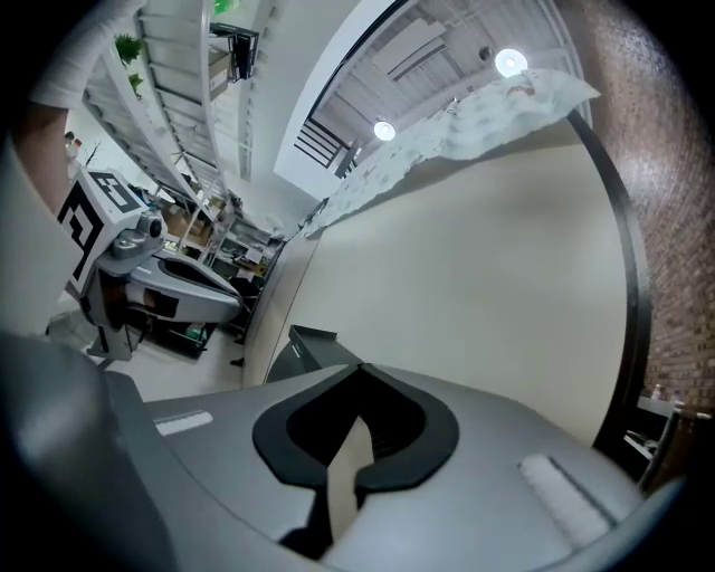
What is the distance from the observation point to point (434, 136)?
0.942 ft

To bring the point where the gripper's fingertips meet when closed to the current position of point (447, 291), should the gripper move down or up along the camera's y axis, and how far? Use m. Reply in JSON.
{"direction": "up", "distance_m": 0.039}

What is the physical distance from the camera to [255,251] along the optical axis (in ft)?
10.250

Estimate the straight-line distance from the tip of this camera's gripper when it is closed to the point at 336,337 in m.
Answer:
0.249

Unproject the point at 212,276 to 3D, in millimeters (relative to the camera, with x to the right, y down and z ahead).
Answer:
(-154, -4, 148)

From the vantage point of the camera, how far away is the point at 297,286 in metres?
0.787

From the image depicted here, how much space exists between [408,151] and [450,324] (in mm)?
477

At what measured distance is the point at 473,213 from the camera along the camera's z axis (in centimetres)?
20.2

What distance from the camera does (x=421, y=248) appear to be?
10.15 inches

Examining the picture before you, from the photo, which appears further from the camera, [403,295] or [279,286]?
[279,286]

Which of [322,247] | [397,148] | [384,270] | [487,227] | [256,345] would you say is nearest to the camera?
[487,227]

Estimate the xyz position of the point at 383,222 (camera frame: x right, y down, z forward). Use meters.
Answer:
(0.062, -0.135, 0.385)

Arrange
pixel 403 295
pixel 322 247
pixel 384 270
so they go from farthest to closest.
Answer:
pixel 322 247, pixel 384 270, pixel 403 295

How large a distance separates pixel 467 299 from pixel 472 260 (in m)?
0.050

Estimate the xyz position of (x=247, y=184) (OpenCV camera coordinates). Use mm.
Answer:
(-2322, -2011, 2921)

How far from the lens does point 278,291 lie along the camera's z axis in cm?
122.8

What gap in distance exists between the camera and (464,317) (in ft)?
0.542

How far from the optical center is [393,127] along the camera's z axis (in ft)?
10.478

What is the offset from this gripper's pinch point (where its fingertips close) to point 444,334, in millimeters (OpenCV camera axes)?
(106, 9, 69)

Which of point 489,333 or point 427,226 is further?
point 427,226

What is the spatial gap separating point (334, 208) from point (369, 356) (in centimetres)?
70.2

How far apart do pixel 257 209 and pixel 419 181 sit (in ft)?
12.143

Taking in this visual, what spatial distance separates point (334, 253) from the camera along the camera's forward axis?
1.850 ft

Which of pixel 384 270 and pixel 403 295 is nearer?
pixel 403 295

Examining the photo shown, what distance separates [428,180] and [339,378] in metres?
0.381

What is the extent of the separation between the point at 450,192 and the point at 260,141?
2612 millimetres

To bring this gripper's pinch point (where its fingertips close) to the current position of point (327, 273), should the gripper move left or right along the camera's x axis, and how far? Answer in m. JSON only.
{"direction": "left", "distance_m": 0.087}
